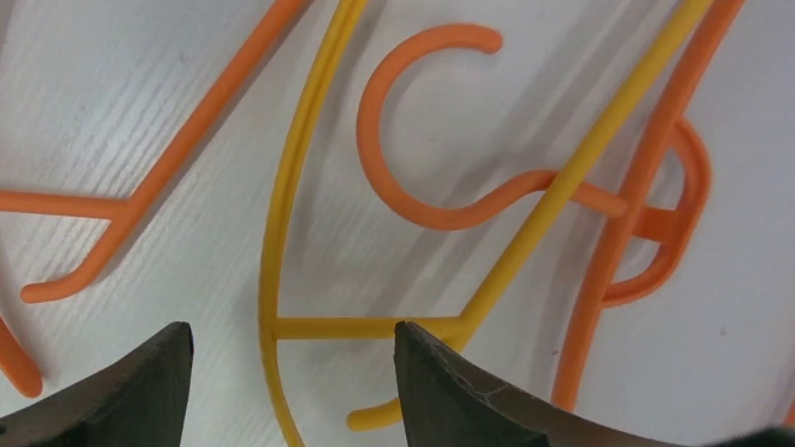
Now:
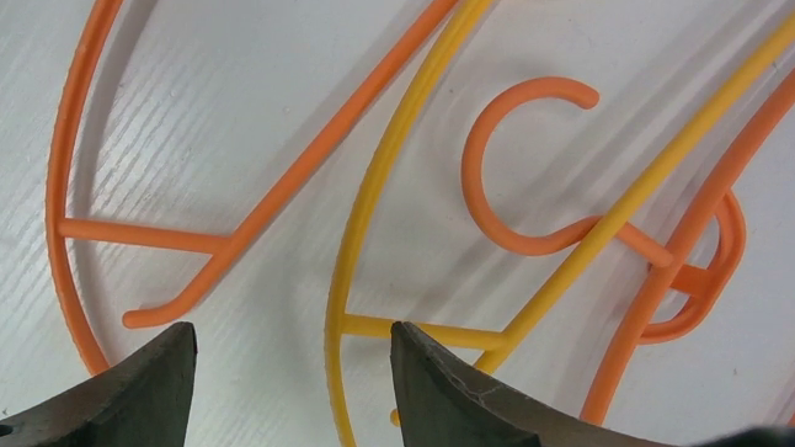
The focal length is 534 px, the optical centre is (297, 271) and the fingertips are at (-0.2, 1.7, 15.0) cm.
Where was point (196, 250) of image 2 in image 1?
[94, 216]
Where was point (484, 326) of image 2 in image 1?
[441, 314]
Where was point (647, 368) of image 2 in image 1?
[617, 335]
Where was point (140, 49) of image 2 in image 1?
[23, 6]
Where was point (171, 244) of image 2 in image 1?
[67, 211]
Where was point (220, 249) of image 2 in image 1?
[119, 214]
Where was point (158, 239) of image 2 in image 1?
[53, 206]
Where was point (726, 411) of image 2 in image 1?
[718, 381]
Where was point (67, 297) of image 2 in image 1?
out of view
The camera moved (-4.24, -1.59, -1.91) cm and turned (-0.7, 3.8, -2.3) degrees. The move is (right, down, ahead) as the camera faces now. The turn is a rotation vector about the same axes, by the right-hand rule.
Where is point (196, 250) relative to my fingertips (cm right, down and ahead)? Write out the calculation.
Same point in image 1: (94, 216)
Lens distortion: small
Without the rotation = (94, 216) rotated by (0.7, -3.8, 2.3) degrees = (55, 199)
Shift in x = 55 − 196 = -141 px
Pixels from centre = 55 − 297 = -242 px
Depth = (focal length × move right − pixels from centre × move ahead) ÷ shift = (534 × (-4.24) − (-242) × (-1.91)) ÷ (-141) = (-2264.16 − 462.22) ÷ (-141) = -2726.38 ÷ (-141) = 19.3 cm
Right of the camera = (x − centre x) × depth ÷ focal length = (196 − 297) × 19.3 ÷ 534 = -3.7 cm
Down from the camera = (y − centre y) × depth ÷ focal length = (250 − 271) × 19.3 ÷ 534 = -0.8 cm
From the fingertips = (right, down, depth) − fingertips = (-3.7, -0.8, 19.3) − (-0.2, 1.7, 15.0) = (-3.5, -2.5, 4.3) cm
Would the fingertips close on that exact spot? no
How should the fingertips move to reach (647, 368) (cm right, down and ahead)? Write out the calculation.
Same point in image 1: (617, 335)
Lens distortion: small
Without the rotation = (617, 335) rotated by (0.7, -3.8, 2.3) degrees = (568, 338)
Shift in x = 568 − 647 = -79 px
Pixels from centre = 568 − 297 = 271 px
Depth = (focal length × move right − pixels from centre × move ahead) ÷ shift = (534 × (-4.24) − 271 × (-1.91)) ÷ (-79) = (-2264.16 − (-517.61)) ÷ (-79) = -1746.55 ÷ (-79) = 22.1 cm
Right of the camera ≈ 14.7 cm
Down from the camera ≈ 4.0 cm
From the fingertips = (right, down, depth) − fingertips = (14.7, 4.0, 22.1) − (-0.2, 1.7, 15.0) = (14.9, 2.3, 7.1) cm
Would the fingertips close on that exact spot? no
